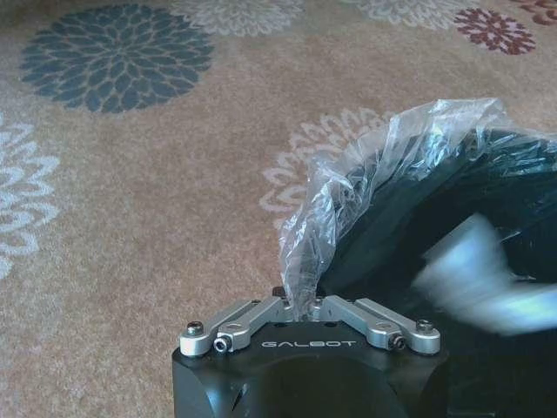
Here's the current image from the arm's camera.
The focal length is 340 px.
Farther one, pixel (40, 165) or pixel (406, 25)?
a) pixel (40, 165)
b) pixel (406, 25)
Answer:
b)
Compare the depth of pixel (90, 367) and pixel (135, 186). Which is farther?
a) pixel (135, 186)
b) pixel (90, 367)
Answer:
a)
From where this photo was taken, how far away is pixel (80, 111)?
a) 211.9 cm
b) 113.5 cm
c) 60.8 cm
Answer:
c)
how about pixel (449, 93), is it farther than 200 cm from the camera
a) Yes
b) No
Answer:
b)
